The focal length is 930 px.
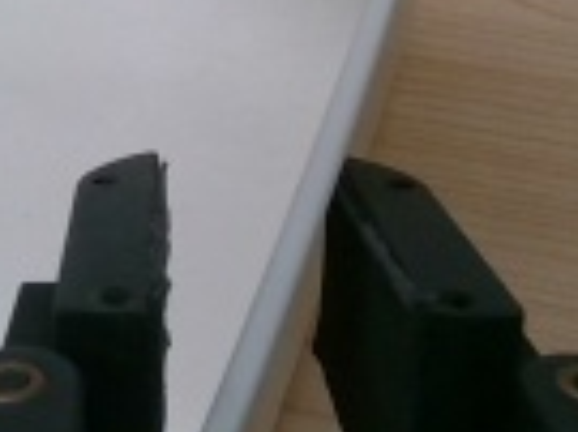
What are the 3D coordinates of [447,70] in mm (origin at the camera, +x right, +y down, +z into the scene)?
(34, -33, 213)

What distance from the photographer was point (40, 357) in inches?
2.83

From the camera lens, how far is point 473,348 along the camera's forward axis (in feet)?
0.25

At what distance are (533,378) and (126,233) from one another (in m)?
0.04

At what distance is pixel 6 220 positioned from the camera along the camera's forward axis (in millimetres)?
194

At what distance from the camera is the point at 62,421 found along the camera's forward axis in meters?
0.07

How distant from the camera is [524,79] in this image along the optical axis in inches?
8.27

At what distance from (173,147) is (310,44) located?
42 millimetres

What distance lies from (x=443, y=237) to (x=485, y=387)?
0.01m

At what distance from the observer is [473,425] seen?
7.9 centimetres

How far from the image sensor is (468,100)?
208 millimetres

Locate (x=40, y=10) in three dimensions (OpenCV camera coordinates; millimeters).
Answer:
(-63, -52, 227)

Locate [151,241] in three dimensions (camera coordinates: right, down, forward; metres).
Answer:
(-0.013, 0.002, 0.085)

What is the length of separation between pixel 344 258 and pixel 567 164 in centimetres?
11.9

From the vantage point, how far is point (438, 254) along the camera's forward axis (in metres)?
0.08

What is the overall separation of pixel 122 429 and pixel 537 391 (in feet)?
0.11

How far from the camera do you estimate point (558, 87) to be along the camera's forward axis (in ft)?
0.69
